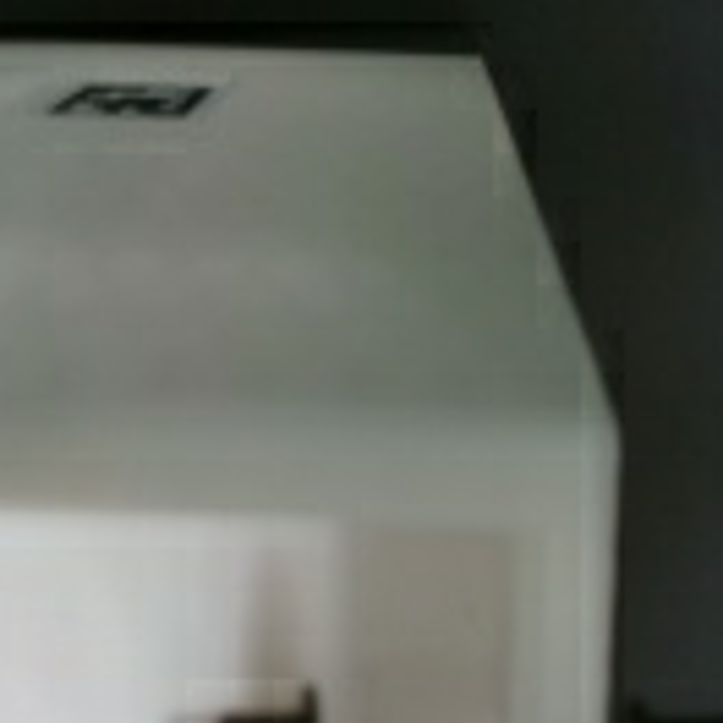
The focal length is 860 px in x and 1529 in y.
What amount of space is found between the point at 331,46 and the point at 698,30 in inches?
2.92

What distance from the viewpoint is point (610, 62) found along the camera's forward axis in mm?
172

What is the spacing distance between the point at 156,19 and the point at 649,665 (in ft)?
0.435

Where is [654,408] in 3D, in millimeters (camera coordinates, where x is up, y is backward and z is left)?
(-6, -183, -63)

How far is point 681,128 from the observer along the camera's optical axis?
174mm

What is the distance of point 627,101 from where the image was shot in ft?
0.568

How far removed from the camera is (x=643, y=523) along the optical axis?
188mm

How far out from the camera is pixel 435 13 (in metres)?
0.172

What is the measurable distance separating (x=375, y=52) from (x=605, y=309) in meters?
0.057

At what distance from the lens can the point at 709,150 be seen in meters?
0.174

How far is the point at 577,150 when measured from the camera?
17.5cm

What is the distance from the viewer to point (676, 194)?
17.6 centimetres

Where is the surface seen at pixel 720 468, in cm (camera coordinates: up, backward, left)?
(-1.3, -18.5, -7.8)

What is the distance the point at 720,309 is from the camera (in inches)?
7.06

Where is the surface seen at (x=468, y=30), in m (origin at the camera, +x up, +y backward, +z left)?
(0.038, -0.173, -0.022)

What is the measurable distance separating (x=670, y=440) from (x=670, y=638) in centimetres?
2.7
